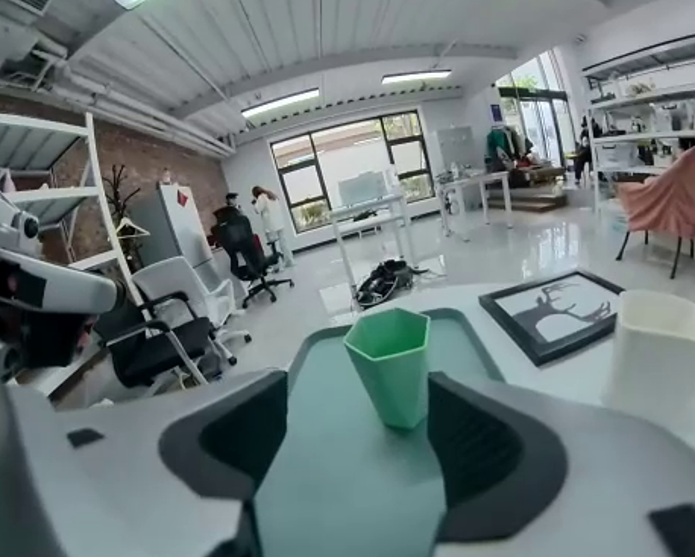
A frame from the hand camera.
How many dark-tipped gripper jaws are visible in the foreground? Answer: Two jaws
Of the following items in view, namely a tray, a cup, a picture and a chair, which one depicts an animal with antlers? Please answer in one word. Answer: Picture
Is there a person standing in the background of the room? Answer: Yes, there is.
Work out how far the spot at x=518, y=137 is from the camera's viewpoint. Answer: 12.7 feet.
Q: distance between the cup at x=392, y=365 and the spot at x=518, y=137? Answer: 20.4 feet.
Give me the depth of the cup at x=392, y=365. Answer: 0.5 feet.
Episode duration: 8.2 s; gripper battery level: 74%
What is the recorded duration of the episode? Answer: The recorded duration of the episode is 8.2 s.
what is distance of the spot at x=351, y=96 to the camera Answer: 11.9 feet.
